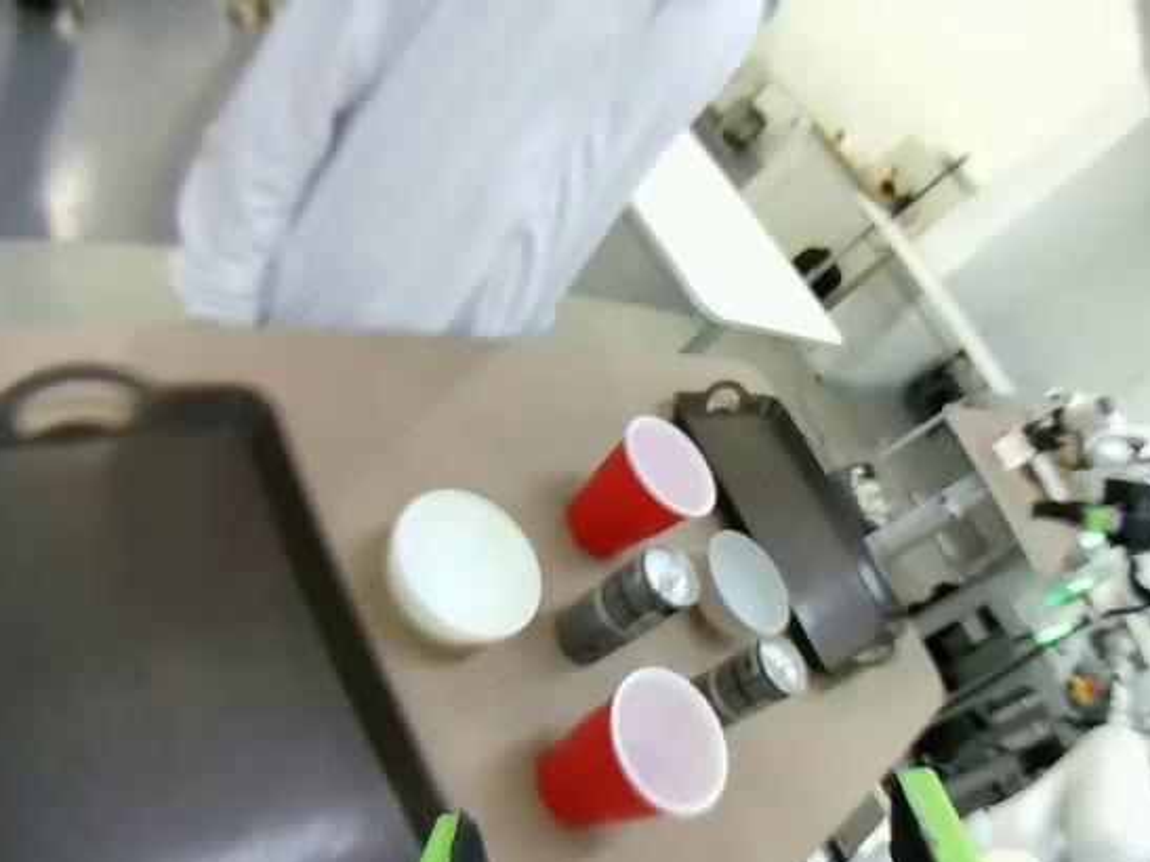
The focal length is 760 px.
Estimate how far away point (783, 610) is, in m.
0.757
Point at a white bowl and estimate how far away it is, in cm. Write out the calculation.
Position in the image: (461, 566)
Endpoints: (404, 513), (520, 629)
Size in pixels = sqrt((520 - 404)^2 + (629 - 513)^2) = 164 px
Actual size ≈ 10.9 cm
Depth = focal length * actual size / size in pixels = 760 * 10.9 / 164 = 50.5 cm
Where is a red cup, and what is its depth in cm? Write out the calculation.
Position in the image: (652, 484)
Endpoints: (567, 511), (701, 454)
Size in pixels = sqrt((701 - 567)^2 + (511 - 454)^2) = 146 px
Actual size ≈ 12.7 cm
Depth = focal length * actual size / size in pixels = 760 * 12.7 / 146 = 66.1 cm
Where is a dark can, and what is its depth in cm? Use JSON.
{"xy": [652, 587], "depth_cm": 52.9}
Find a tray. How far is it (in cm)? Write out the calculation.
Position in the image: (774, 493)
Endpoints: (716, 385), (871, 663)
Size in pixels = sqrt((871 - 716)^2 + (663 - 385)^2) = 318 px
Actual size ≈ 41.6 cm
Depth = focal length * actual size / size in pixels = 760 * 41.6 / 318 = 99.4 cm
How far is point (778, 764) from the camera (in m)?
0.705
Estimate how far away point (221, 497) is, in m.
0.438
